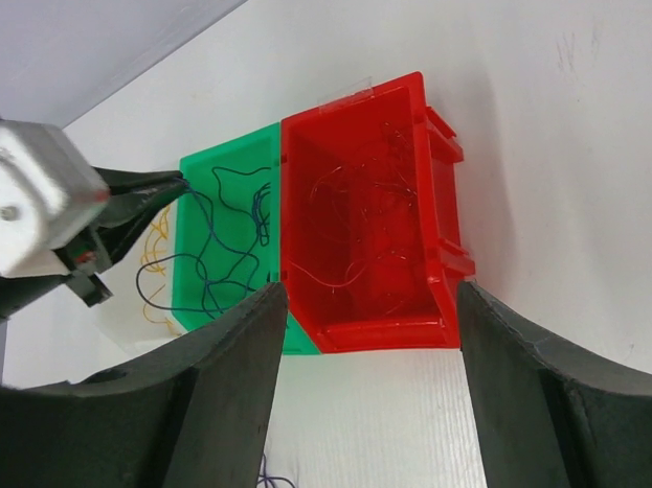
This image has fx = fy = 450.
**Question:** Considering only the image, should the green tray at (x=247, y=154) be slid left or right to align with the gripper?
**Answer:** right

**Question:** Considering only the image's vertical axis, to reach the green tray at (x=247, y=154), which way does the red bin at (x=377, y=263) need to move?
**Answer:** up

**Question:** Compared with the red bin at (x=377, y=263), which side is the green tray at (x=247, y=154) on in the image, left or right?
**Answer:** left

